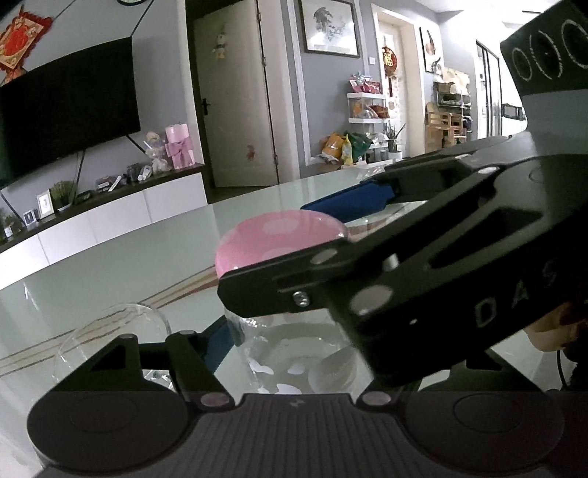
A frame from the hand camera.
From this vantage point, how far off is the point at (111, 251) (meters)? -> 0.433 meters
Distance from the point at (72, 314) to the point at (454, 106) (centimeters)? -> 371.9 centimeters
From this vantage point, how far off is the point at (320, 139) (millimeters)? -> 2178 millimeters
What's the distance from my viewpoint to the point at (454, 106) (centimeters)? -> 260.2 centimeters
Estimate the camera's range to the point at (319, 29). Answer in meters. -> 1.800 meters
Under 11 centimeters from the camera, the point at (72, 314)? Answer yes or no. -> No
